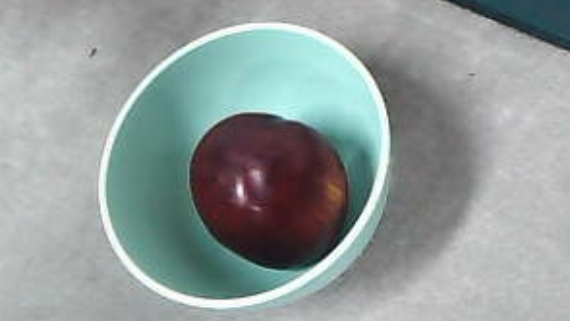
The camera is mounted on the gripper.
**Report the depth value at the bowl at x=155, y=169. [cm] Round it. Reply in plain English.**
The picture puts the bowl at x=155, y=169 at a depth of 37cm.

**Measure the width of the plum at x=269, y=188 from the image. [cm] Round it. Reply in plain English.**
A gripper closing on the plum at x=269, y=188 needs an opening of about 6cm.

